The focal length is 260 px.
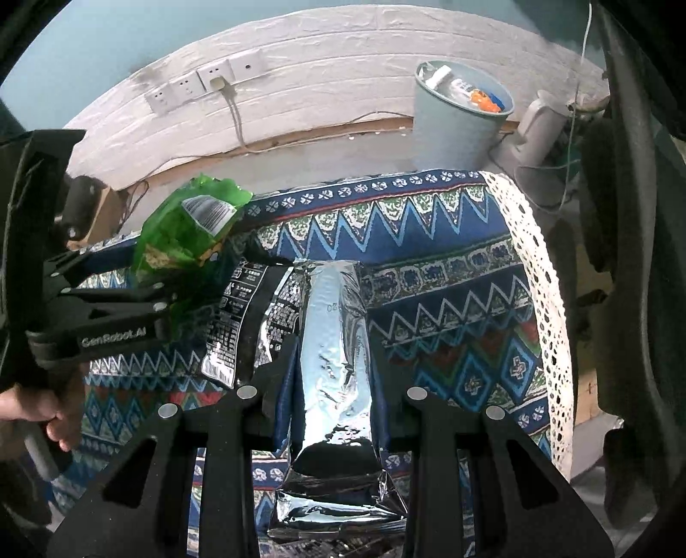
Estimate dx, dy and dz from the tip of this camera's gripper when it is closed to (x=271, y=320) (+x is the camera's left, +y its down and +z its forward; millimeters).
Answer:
(37, -11, 24)

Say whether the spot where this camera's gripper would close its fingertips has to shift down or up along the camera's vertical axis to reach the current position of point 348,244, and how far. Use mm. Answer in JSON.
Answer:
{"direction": "up", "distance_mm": 61}

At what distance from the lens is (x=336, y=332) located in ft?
0.353

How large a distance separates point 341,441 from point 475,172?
0.737 ft

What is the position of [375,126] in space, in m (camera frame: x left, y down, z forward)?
(-0.136, -0.471, 0.723)

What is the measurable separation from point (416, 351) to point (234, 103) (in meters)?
0.743

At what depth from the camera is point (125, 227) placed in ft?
2.379

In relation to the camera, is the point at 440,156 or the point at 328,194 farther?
the point at 440,156

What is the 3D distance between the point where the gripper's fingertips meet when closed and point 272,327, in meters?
0.043

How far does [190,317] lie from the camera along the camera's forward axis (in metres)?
0.197

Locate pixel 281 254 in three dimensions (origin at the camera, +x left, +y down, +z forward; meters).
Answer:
(0.039, -0.018, 0.200)

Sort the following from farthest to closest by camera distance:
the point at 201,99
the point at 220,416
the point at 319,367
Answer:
the point at 201,99 > the point at 319,367 > the point at 220,416

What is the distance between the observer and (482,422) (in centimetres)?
6.1

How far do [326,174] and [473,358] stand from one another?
645mm

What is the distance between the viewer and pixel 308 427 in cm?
7.9

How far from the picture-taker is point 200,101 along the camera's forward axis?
53.9cm

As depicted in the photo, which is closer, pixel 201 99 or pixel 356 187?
pixel 356 187

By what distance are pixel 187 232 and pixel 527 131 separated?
2.912ft

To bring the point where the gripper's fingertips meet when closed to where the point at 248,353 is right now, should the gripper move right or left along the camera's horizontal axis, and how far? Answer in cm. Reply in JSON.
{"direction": "left", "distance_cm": 5.2}

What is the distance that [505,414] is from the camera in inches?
2.39

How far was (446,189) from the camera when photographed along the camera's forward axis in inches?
7.54

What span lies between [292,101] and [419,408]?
767 millimetres

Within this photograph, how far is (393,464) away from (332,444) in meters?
0.117

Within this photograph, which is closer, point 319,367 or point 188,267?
point 319,367

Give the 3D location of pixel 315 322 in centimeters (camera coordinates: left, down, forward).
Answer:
(0.7, 1.9, 11.1)

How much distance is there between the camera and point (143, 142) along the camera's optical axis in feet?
1.958

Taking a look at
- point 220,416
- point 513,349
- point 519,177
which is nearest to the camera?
point 220,416
